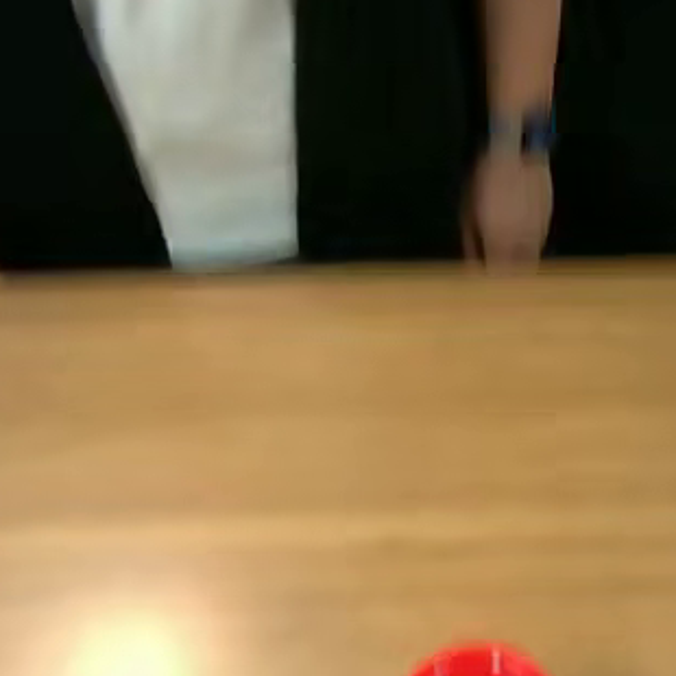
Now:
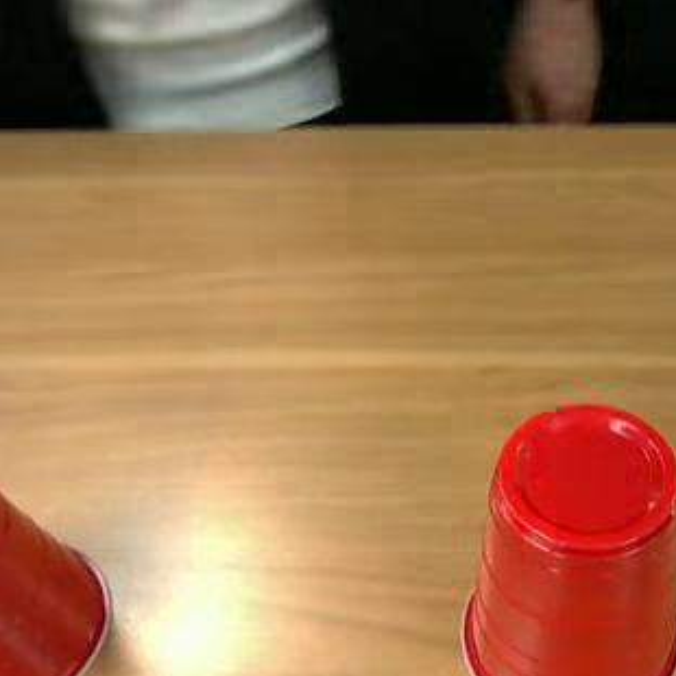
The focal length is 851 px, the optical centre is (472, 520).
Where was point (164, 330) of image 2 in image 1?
[83, 505]
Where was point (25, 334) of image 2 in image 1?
out of view
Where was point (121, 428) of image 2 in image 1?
[41, 614]
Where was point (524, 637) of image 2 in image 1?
out of view
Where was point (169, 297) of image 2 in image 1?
[87, 469]
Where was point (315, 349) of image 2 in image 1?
[231, 524]
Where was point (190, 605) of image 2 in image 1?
out of view
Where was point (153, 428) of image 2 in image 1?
[73, 613]
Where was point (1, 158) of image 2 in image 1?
out of view
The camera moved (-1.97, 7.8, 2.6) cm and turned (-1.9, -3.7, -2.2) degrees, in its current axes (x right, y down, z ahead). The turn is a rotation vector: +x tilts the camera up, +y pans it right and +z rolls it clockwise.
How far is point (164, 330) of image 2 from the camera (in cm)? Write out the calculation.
In image 1: (83, 505)
Lens distortion: small
Corrected for the turn = (83, 505) rotated by (1.9, 3.7, 2.2) degrees = (148, 464)
Parallax in y = 464 − 330 = 134 px
Pixels from centre = 464 − 520 = -56 px
Depth = (focal length × move down − pixels from centre × move ahead) ÷ parallax = (851 × 7.8 − (-56) × 2.6) ÷ 134 = (6637.8 − (-145.6)) ÷ 134 = 6783.4 ÷ 134 = 50.6 cm
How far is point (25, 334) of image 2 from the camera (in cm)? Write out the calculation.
In image 1: out of view, so can't triangulate
Depth by eye ≈ 50.3 cm
